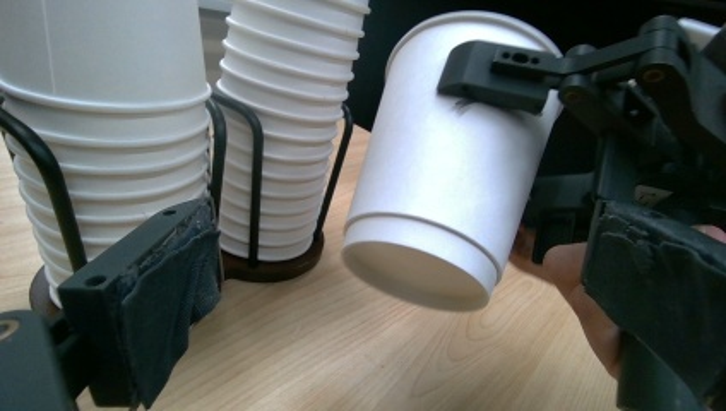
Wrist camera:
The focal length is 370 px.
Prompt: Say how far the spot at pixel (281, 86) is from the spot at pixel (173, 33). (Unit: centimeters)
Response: ~7.0 centimeters

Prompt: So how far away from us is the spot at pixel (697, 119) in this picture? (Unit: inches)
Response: ~4.5 inches

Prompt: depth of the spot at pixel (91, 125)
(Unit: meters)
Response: ~0.151 meters

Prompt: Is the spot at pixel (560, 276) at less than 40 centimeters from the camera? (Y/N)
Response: Y

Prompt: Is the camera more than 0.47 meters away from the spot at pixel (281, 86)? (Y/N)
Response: N

